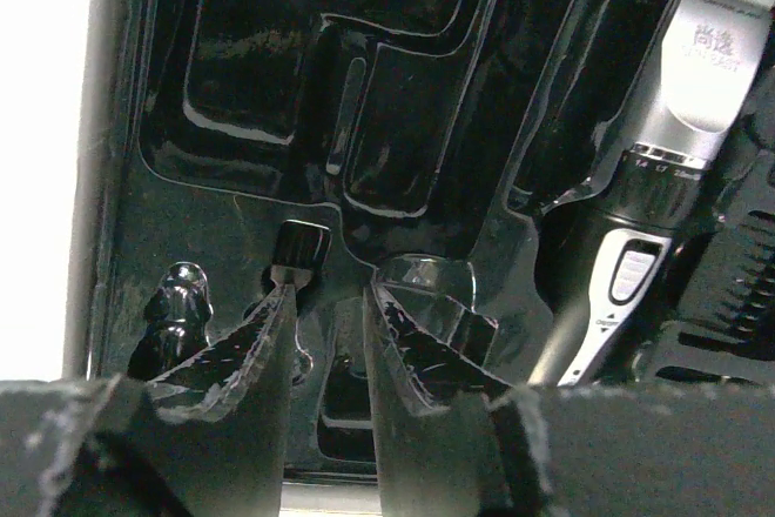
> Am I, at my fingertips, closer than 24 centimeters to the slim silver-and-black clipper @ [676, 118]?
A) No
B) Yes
B
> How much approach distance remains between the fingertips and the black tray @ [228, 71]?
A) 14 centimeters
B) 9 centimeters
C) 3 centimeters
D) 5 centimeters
D
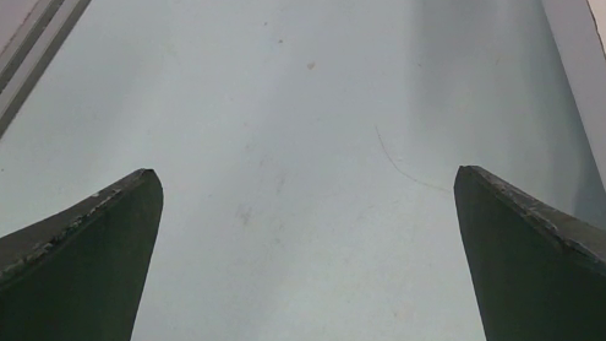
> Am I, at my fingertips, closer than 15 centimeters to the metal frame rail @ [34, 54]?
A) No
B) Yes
A
